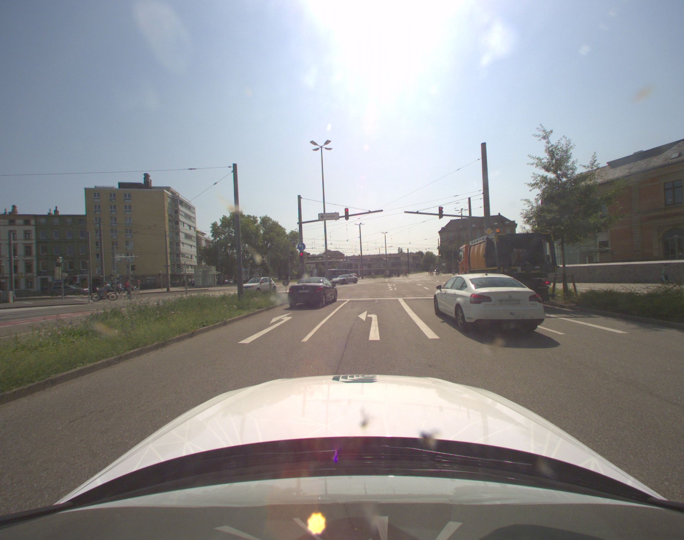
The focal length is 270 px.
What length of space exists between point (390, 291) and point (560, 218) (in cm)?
1287

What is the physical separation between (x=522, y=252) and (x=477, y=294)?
593cm

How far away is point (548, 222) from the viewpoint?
1163 cm

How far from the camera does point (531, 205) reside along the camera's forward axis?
12.5 meters

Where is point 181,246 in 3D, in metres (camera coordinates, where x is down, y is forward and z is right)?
(-5.74, 70.26, -40.62)

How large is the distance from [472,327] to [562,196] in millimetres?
8179

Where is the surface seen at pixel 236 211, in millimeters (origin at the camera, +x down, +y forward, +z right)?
(-2896, 13857, -5263)

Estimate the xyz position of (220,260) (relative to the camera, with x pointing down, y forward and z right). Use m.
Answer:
(-2.27, 70.63, -30.92)

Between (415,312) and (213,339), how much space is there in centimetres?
686

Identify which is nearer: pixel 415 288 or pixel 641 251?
pixel 415 288

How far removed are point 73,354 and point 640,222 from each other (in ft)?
146

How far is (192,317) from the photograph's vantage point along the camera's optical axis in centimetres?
765

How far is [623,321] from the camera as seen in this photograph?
738cm

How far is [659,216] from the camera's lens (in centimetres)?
2727

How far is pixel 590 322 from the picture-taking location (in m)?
7.39

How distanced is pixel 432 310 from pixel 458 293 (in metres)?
3.67

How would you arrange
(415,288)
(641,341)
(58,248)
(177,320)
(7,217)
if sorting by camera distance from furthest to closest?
(58,248) → (7,217) → (415,288) → (177,320) → (641,341)

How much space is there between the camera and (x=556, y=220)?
37.3ft

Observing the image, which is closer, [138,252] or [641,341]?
[641,341]

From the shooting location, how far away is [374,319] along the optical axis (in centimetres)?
888

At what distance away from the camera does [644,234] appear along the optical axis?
28332 mm

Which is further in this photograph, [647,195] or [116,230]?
[116,230]

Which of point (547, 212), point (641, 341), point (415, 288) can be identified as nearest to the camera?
point (641, 341)
